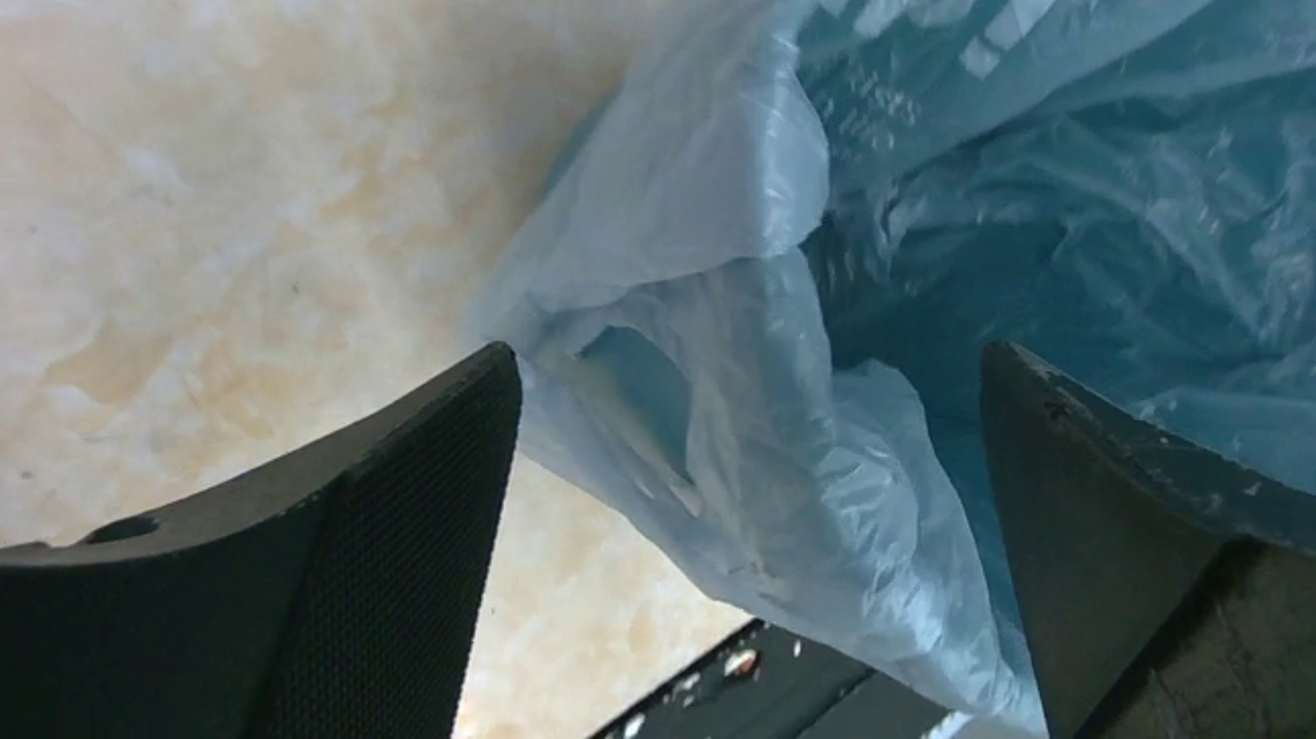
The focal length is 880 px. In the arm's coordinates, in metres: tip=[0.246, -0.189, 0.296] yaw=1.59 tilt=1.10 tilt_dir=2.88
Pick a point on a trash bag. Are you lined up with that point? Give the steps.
Trash bag: at (1055, 100)
Going straight down, the gripper lands at: (671, 369)
Gap right in the image ≈ 0.164 m
Gap up in the image ≈ 0.099 m
Image right, in the arm's axes = (cos(yaw), sin(yaw)) = (cos(1.59), sin(1.59)) = (-0.019, 1.000)
Image up, in the arm's axes = (-sin(yaw), cos(yaw)) = (-1.000, -0.019)
Move = gap right * image right + gap up * image up = 0.164 * (-0.019, 1.000) + 0.099 * (-1.000, -0.019) = (-0.102, 0.162) m
Goal = tip + move = (0.246, -0.189) + (-0.102, 0.162) = (0.144, -0.027) m
Distance to move = sqrt((-0.102)^2 + 0.162^2) = 0.191 m
Lined up (within 0.02 m)? 0.191 >= 0.02, so no
